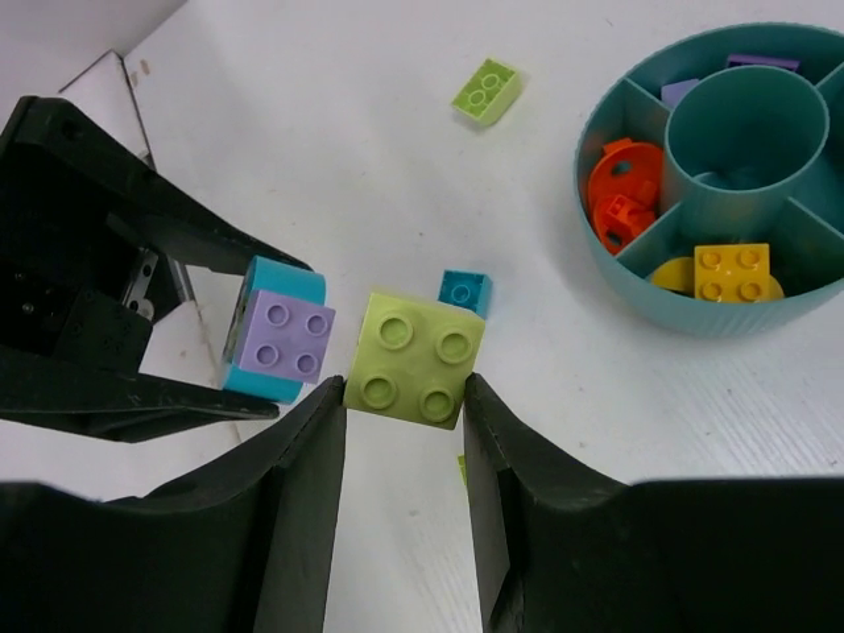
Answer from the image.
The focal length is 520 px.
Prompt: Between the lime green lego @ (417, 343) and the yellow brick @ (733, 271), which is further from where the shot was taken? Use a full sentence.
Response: For the yellow brick @ (733, 271) versus the lime green lego @ (417, 343), the deeper object is the yellow brick.

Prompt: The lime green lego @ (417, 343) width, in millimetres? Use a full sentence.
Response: The breadth of the lime green lego @ (417, 343) is about 30 millimetres.

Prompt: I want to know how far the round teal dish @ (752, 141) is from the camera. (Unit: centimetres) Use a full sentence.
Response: From the lens, the round teal dish @ (752, 141) is about 26.4 centimetres away.

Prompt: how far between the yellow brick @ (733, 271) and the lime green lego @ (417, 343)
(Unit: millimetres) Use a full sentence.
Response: A straight line from the yellow brick @ (733, 271) to the lime green lego @ (417, 343) would be 188 millimetres long.

